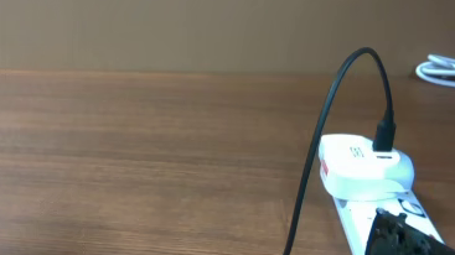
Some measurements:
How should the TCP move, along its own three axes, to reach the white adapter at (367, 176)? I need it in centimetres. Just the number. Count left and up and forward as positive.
[-15.6, -13.2, 19.4]

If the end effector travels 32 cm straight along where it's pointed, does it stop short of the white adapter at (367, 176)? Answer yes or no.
No

